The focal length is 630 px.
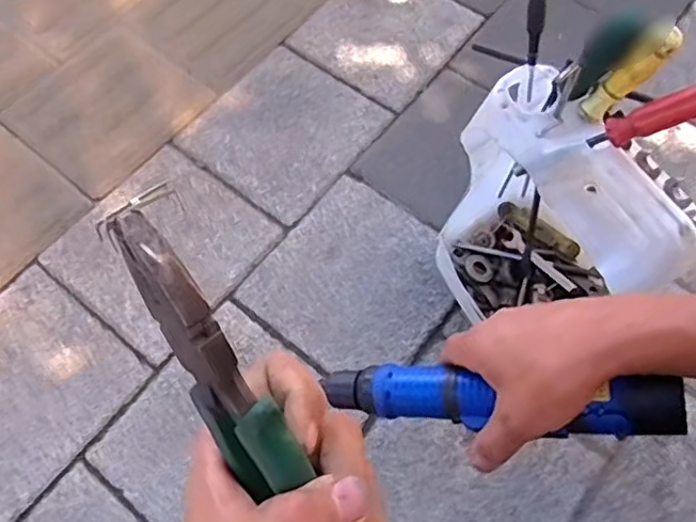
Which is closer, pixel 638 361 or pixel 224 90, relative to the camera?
pixel 638 361

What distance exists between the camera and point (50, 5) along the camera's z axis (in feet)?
3.54

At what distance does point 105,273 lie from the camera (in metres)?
0.88

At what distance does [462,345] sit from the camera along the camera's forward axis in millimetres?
456

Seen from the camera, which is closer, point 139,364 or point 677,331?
point 677,331

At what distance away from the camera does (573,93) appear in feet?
1.73

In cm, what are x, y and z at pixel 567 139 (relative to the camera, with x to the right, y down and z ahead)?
(19.2, -10.6, 53.6)

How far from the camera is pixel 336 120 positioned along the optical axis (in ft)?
3.14

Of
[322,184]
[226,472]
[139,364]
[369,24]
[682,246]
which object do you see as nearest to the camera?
[226,472]

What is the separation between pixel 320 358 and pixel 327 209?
0.21 m

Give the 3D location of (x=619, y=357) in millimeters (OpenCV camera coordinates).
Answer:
(164, 57, 377)

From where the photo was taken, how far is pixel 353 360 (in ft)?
2.65

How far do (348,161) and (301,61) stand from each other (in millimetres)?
209

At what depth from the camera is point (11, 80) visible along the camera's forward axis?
3.340 feet

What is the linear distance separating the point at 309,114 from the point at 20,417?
56.1cm

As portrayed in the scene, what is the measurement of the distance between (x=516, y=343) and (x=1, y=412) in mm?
676

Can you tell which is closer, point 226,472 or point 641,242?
point 226,472

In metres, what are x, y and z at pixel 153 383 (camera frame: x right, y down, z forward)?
(-0.241, 0.151, 0.814)

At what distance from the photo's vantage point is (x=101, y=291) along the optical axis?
864 mm

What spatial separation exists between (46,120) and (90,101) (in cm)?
7.0

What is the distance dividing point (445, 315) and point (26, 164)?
65.4 cm

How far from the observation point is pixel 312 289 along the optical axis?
0.85m

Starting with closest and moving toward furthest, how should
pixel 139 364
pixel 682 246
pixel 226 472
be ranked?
1. pixel 226 472
2. pixel 682 246
3. pixel 139 364
